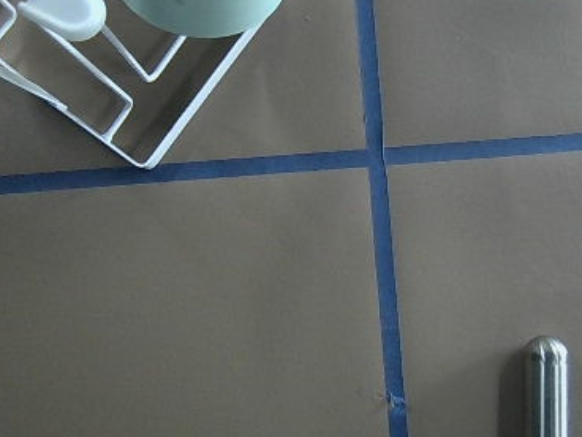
1. Need depth of the point at (555,186) from the camera. I need it in millimeters.
Depth: 392 millimetres.
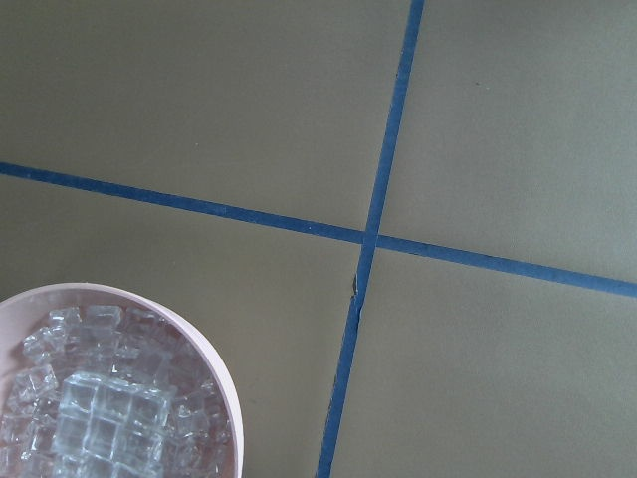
2. Need depth of the point at (42,194) from the camera. I need it in millimeters.
Depth: 383 millimetres.
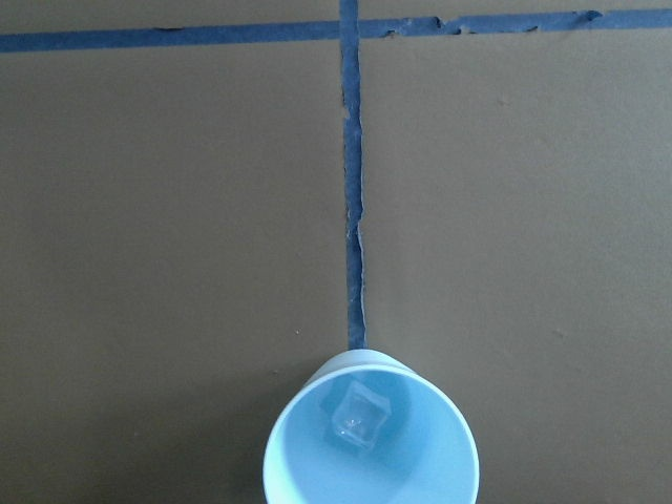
3. Need depth of the point at (82,104) from the camera. I need it in millimeters.
Depth: 258 millimetres.
